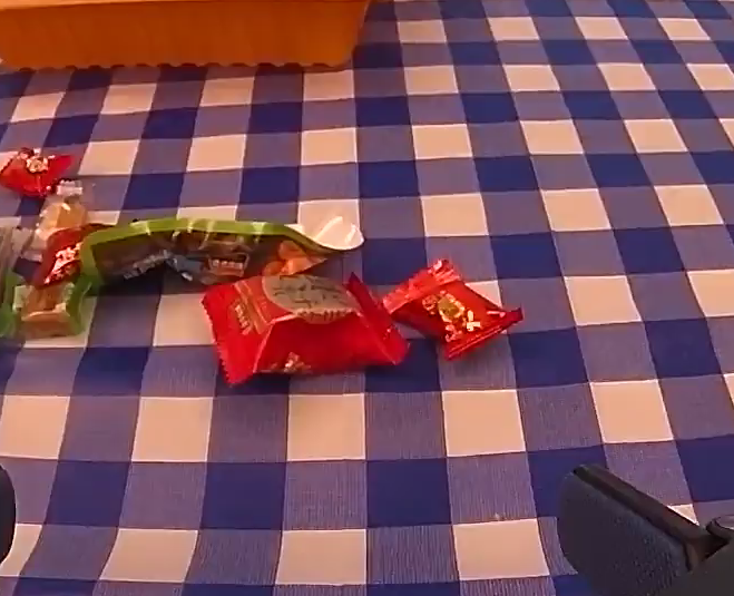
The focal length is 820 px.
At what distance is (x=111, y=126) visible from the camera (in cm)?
43.2

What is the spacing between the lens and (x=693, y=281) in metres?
0.344

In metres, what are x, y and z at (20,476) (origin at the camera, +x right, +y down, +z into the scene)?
(-0.127, 0.067, 0.286)

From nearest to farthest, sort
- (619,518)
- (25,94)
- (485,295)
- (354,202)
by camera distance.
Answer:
(619,518), (485,295), (354,202), (25,94)

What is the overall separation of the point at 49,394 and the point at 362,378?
0.404ft

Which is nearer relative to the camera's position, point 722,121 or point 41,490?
point 41,490

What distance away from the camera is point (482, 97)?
439 mm

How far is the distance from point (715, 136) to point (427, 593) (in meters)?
0.293

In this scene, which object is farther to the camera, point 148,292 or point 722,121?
point 722,121

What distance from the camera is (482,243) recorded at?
36.4 cm

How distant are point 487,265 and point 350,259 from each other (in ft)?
0.193

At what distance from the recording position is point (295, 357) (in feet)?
0.980

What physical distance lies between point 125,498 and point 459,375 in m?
0.131

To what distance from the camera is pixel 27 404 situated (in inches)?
12.10

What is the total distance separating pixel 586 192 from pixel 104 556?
26.5 centimetres

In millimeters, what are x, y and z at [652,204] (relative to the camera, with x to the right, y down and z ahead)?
(135, -43, 377)

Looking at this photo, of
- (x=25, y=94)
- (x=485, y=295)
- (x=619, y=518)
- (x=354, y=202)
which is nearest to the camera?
(x=619, y=518)

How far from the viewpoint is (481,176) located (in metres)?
0.395

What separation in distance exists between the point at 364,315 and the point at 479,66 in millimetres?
215

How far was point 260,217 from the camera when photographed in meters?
0.380

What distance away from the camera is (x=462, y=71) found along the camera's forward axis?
0.458 meters

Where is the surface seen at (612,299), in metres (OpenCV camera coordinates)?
(0.102, 0.001, 0.338)

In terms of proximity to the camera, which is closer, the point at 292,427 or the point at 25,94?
the point at 292,427
